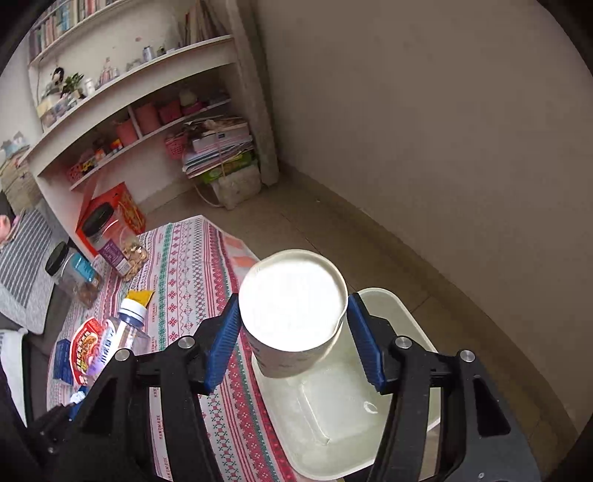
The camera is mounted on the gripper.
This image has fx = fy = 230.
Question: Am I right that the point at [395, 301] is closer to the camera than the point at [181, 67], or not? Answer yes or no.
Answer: yes

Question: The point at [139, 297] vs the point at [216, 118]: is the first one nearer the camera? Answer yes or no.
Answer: yes

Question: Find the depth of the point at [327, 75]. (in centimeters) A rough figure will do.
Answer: 52 cm

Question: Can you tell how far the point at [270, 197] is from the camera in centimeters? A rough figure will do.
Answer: 102 cm

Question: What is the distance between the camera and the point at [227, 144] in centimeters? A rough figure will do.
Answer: 87 cm

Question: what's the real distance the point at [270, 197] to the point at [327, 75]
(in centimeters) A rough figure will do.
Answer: 61 cm

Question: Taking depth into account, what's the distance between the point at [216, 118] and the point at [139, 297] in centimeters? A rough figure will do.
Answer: 78 cm

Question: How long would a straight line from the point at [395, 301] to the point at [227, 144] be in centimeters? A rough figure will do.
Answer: 87 cm

